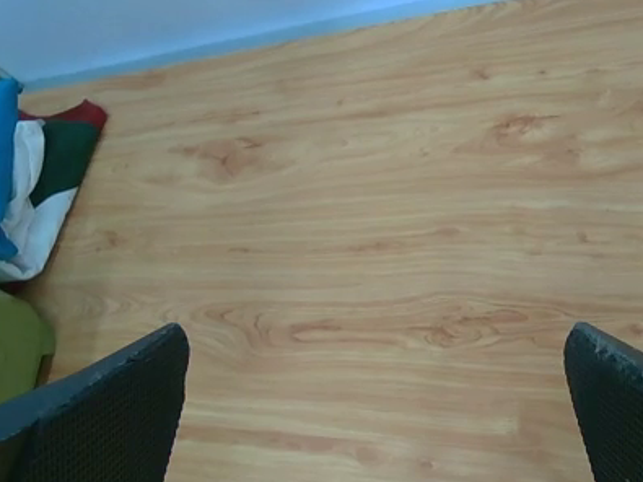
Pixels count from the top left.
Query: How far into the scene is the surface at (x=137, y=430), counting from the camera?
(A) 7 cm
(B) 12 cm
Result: (B) 12 cm
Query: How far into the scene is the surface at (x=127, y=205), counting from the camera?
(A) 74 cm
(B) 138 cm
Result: (A) 74 cm
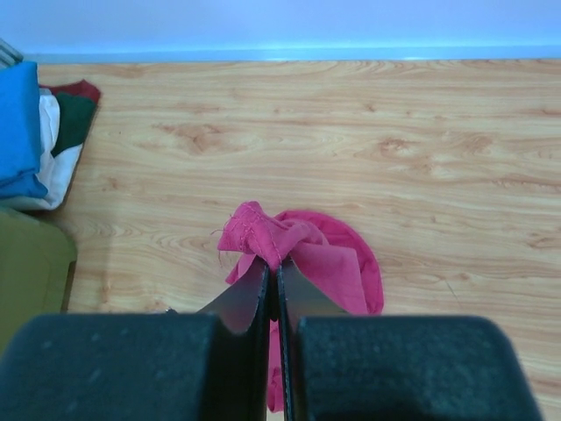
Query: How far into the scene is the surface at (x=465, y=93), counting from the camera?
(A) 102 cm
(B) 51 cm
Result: (B) 51 cm
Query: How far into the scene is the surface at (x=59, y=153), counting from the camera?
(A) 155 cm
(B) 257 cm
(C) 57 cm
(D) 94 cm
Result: (C) 57 cm
